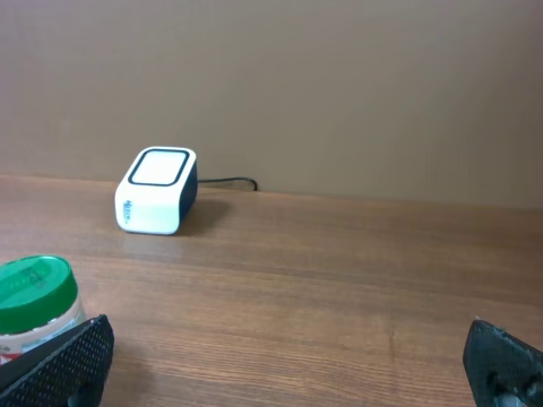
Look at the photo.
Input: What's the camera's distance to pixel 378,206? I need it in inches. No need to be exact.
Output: 23
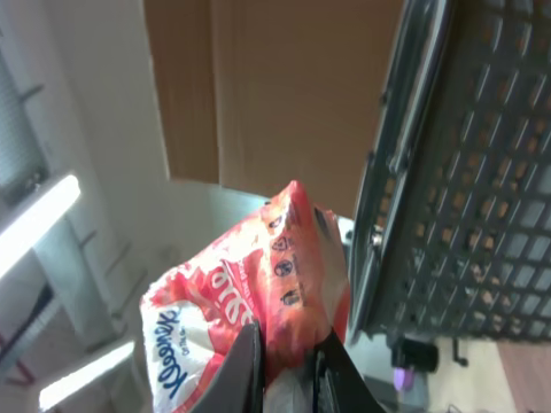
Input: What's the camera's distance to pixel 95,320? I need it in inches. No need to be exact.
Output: 119
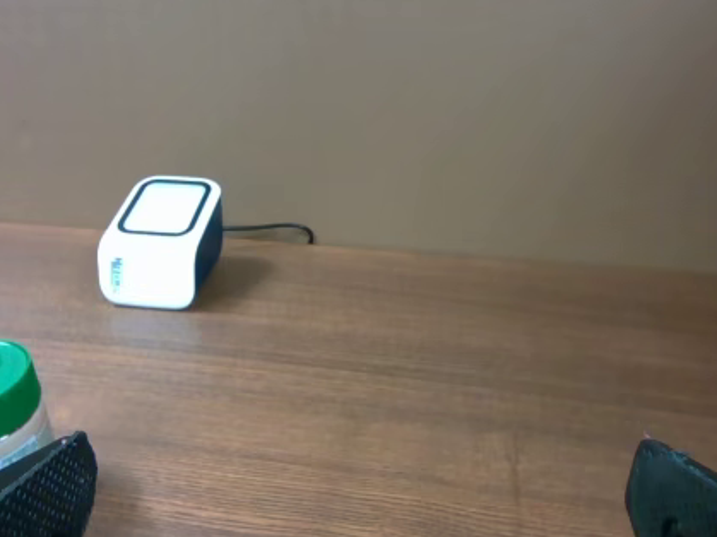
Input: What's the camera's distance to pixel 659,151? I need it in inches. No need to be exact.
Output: 22
